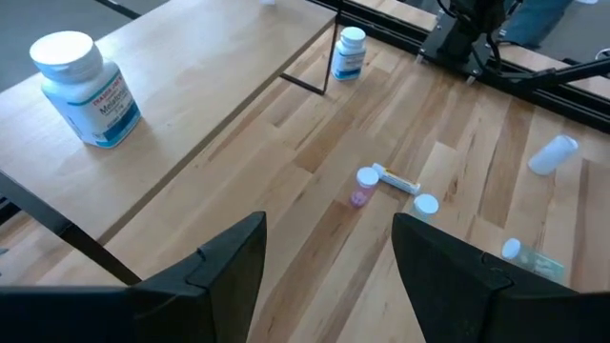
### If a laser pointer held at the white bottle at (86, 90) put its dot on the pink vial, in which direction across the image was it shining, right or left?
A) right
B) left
A) right

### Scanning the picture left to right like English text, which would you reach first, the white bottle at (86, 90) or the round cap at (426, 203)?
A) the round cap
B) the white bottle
B) the white bottle

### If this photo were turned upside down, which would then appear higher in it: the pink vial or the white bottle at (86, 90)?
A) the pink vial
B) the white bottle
A) the pink vial

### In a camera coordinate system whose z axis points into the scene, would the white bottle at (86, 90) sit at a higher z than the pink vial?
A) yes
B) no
B) no

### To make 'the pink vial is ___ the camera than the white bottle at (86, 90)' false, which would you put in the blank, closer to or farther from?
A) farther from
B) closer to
B) closer to

